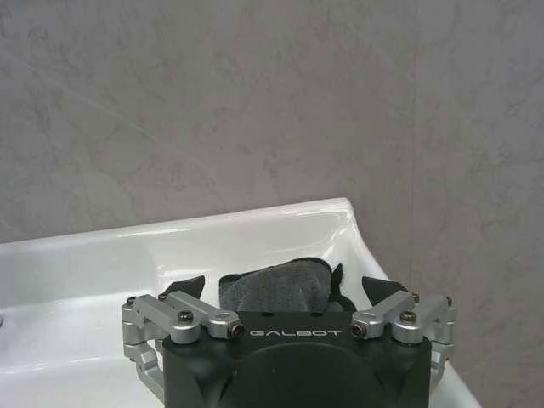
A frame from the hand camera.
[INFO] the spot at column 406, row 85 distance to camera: 30 centimeters.
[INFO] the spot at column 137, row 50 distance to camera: 27 centimeters.
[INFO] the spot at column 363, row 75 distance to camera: 30 centimeters.
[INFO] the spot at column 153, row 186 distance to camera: 32 centimeters.
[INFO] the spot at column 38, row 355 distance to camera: 26 centimeters.
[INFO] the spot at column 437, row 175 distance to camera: 33 centimeters.
